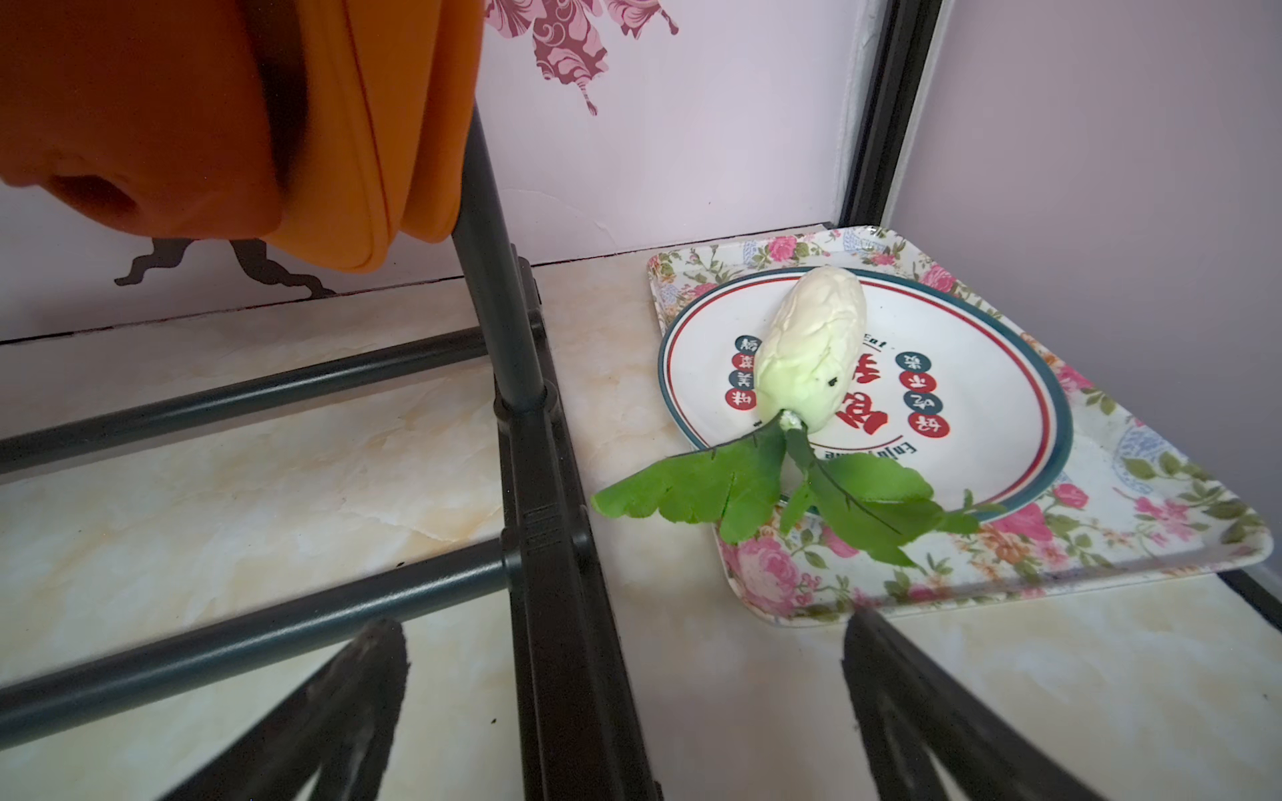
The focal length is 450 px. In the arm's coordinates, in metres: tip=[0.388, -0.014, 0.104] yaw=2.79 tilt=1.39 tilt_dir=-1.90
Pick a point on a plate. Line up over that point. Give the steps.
Plate: at (970, 389)
Spot straight below the gripper: (648, 758)
Offset right in the picture ~ 0.190 m
Offset up in the picture ~ 0.161 m
Picture right, in the arm's axes = (cos(yaw), sin(yaw)) = (cos(2.79), sin(2.79)) = (-0.939, 0.344)
Picture up, in the arm's axes = (-sin(yaw), cos(yaw)) = (-0.344, -0.939)
Move = offset right * picture right + offset up * picture up = 0.190 * (-0.939, 0.344) + 0.161 * (-0.344, -0.939) = (-0.234, -0.086) m
Goal = tip + move = (0.388, -0.014) + (-0.234, -0.086) = (0.154, -0.100) m
Distance to move = sqrt((-0.234)**2 + (-0.086)**2) = 0.249 m
Lined up to begin with (within 0.02 m)? 0.249 >= 0.02, so no
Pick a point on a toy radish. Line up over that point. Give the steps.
Toy radish: at (810, 347)
Spot straight below the gripper: (648, 758)
Offset right in the picture ~ 0.091 m
Offset up in the picture ~ 0.153 m
Picture right, in the arm's axes = (cos(yaw), sin(yaw)) = (cos(2.79), sin(2.79)) = (-0.939, 0.344)
Picture up, in the arm's axes = (-sin(yaw), cos(yaw)) = (-0.344, -0.939)
Move = offset right * picture right + offset up * picture up = 0.091 * (-0.939, 0.344) + 0.153 * (-0.344, -0.939) = (-0.138, -0.112) m
Goal = tip + move = (0.388, -0.014) + (-0.138, -0.112) = (0.250, -0.126) m
Distance to move = sqrt((-0.138)**2 + (-0.112)**2) = 0.178 m
Lined up to begin with (within 0.02 m)? 0.178 >= 0.02, so no
